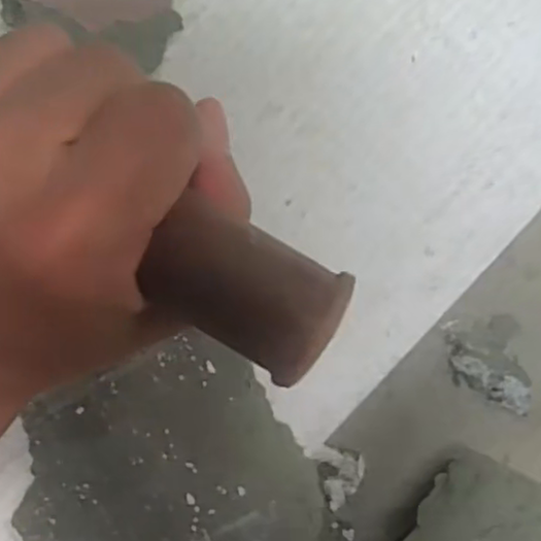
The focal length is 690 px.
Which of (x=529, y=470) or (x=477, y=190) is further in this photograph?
(x=529, y=470)

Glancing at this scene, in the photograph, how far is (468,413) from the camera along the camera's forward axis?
355mm

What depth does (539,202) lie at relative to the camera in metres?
0.301

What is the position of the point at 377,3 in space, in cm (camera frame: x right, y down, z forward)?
(3.8, -10.1, 28.3)

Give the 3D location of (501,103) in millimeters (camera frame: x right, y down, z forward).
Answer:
(88, -65, 297)

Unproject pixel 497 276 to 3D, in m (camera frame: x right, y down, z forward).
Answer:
(0.106, 0.004, 0.358)

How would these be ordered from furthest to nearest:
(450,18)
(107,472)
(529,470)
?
(529,470), (450,18), (107,472)

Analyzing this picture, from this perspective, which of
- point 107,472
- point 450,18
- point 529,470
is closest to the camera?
point 107,472

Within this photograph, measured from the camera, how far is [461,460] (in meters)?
0.348

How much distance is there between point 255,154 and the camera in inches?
10.74

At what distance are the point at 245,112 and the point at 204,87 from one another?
0.061ft

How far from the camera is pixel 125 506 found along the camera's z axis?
0.261 metres

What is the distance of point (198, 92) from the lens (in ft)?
0.873

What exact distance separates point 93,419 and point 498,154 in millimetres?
191

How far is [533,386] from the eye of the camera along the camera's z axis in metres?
0.360

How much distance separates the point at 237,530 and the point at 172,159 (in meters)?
0.170

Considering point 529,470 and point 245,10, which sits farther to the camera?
point 529,470

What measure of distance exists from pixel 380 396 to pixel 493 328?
0.063 m

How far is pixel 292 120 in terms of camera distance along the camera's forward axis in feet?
0.903

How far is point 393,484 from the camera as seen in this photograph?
343 millimetres

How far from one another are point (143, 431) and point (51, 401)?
0.038 metres

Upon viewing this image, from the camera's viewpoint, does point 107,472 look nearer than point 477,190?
Yes

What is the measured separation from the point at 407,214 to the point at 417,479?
13.7cm
